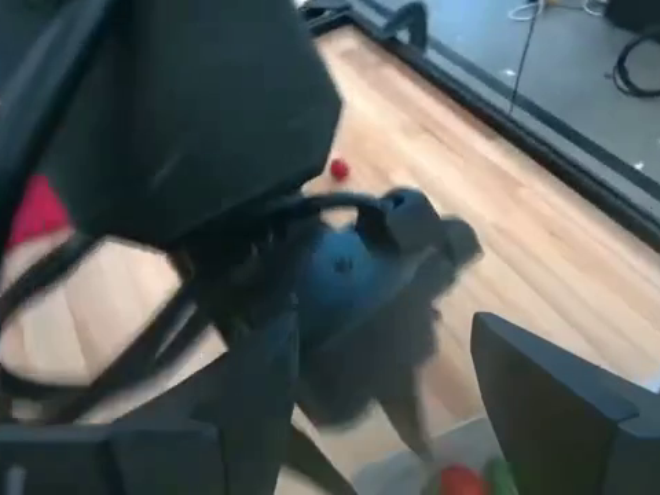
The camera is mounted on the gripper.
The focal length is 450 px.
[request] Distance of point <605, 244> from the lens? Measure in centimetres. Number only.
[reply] 44.7
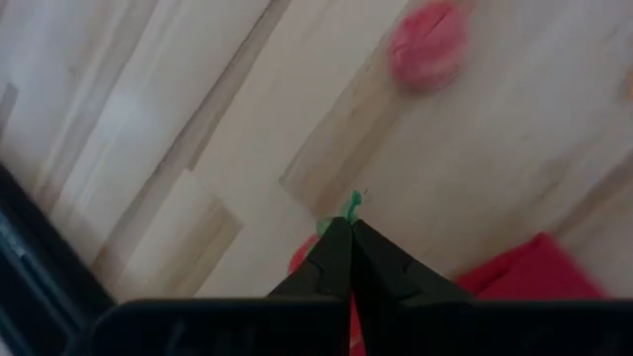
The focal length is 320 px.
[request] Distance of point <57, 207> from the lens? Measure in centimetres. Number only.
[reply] 20.6
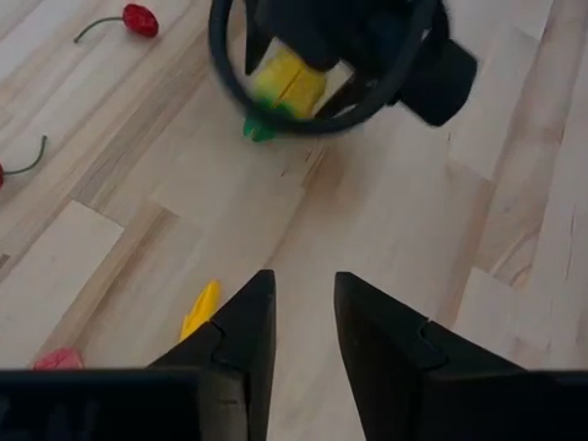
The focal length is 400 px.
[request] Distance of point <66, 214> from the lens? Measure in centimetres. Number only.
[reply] 25.3
